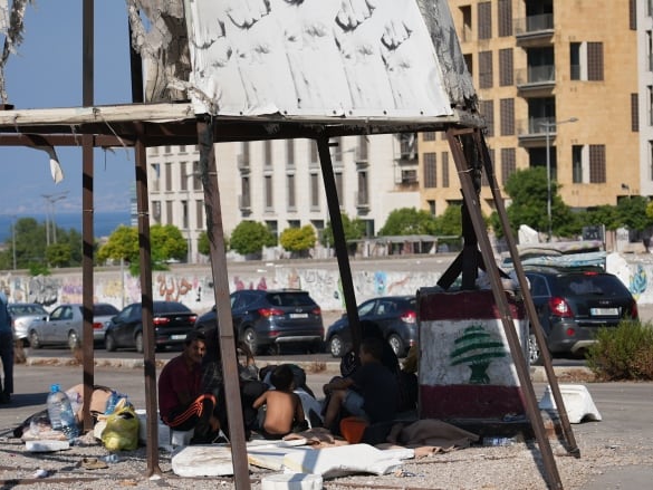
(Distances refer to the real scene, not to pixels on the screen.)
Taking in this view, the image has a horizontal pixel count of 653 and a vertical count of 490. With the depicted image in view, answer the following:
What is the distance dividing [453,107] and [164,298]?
5433 centimetres

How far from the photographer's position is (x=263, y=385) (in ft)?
48.2

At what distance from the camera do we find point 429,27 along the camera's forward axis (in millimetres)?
12232

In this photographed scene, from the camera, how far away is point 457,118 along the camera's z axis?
39.1 ft

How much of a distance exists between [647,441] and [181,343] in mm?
27153

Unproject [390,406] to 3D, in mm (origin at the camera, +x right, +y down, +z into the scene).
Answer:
(668, 1699, 14080)

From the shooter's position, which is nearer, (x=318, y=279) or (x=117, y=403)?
(x=117, y=403)

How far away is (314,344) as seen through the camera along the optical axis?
119 ft

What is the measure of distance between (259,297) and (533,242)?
1753cm

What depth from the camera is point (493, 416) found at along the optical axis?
13.8 m

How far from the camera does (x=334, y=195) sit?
53.1ft

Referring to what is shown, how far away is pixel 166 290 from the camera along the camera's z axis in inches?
2585

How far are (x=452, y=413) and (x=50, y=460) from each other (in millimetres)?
4152

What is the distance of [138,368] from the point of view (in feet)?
100

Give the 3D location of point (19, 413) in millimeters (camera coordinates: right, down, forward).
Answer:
(-4341, 2384, 18899)

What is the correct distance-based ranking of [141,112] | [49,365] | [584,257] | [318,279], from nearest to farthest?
[141,112] < [49,365] < [584,257] < [318,279]

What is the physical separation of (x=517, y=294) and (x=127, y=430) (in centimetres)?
461

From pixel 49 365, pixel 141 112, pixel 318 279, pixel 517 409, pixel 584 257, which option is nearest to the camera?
pixel 141 112

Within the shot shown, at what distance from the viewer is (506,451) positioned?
1297cm

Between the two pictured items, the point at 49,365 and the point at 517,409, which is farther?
the point at 49,365

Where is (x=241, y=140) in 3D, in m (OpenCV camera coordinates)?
(-0.97, -1.20, 15.36)

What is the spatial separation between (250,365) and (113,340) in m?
24.5

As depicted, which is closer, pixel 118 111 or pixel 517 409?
pixel 118 111
